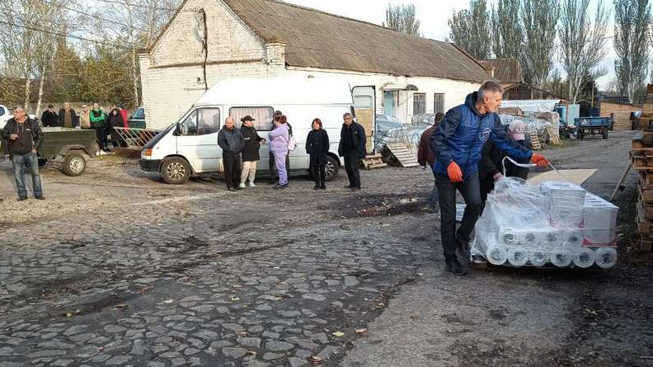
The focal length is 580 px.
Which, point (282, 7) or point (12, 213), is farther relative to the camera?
point (282, 7)

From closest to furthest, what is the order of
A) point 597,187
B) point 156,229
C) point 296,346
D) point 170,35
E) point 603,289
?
point 296,346 → point 603,289 → point 156,229 → point 597,187 → point 170,35

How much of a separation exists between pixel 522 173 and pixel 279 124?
6.90 meters

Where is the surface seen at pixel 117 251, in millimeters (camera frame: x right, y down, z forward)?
(-2719, 881, 7574)

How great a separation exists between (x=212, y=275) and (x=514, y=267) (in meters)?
3.19

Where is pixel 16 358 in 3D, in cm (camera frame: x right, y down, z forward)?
(-221, 125, 414)

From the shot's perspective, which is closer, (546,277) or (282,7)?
(546,277)

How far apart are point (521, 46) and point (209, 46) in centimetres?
3867

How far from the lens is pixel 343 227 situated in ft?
29.2

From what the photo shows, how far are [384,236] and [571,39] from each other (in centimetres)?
4920

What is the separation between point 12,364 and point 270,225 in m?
5.41

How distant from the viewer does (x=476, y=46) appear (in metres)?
57.9

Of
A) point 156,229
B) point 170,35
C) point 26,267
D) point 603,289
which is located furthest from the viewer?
point 170,35

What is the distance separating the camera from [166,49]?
24445 mm

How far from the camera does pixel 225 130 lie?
13.3 metres

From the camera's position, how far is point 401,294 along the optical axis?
18.1 feet

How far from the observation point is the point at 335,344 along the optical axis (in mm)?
4335

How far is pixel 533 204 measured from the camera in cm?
593

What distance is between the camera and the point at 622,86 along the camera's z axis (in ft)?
174

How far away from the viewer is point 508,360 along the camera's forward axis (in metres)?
4.02

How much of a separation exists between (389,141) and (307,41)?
7.02m

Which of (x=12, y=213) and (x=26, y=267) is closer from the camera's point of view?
(x=26, y=267)

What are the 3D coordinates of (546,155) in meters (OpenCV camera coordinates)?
(8.95, -1.14, 23.62)
